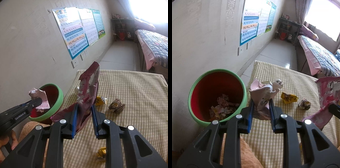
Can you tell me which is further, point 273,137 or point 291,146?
point 273,137

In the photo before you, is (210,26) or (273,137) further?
(210,26)

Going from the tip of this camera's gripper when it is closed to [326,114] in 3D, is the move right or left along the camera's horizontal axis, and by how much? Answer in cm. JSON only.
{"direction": "right", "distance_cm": 12.3}

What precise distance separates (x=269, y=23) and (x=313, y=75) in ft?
3.980

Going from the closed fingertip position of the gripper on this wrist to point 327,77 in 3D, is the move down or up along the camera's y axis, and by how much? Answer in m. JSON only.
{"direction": "up", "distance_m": 0.044}

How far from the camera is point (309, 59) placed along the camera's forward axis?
29.06 inches

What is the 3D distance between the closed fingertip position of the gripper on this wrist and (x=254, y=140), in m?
0.160

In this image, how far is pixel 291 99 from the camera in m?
0.292

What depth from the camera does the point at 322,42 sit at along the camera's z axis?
1.779 m

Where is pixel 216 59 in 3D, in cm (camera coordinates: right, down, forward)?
(-26.6, -16.2, 46.8)

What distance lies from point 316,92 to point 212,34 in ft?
2.229

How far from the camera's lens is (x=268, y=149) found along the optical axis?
0.599 ft

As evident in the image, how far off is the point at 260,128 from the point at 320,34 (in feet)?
10.440

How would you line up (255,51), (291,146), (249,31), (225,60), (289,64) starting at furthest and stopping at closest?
(289,64) → (255,51) → (249,31) → (225,60) → (291,146)

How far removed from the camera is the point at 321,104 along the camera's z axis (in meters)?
0.129

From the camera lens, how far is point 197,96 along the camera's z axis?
0.280 metres

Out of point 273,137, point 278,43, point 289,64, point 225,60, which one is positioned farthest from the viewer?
point 278,43

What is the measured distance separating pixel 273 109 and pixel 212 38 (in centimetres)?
46.7

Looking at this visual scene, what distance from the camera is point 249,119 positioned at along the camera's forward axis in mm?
79

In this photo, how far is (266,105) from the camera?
0.366 feet

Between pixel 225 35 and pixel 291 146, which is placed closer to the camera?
pixel 291 146

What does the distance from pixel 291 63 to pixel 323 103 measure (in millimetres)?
1394

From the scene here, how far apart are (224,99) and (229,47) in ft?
1.265

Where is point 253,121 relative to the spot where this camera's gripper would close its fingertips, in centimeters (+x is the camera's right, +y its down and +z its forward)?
(-1.9, 9.2, 10.9)

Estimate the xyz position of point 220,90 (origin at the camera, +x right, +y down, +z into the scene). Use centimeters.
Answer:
(-18.9, 3.4, 39.5)

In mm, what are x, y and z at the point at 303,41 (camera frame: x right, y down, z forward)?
(932, -853, 1230)

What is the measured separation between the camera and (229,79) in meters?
0.343
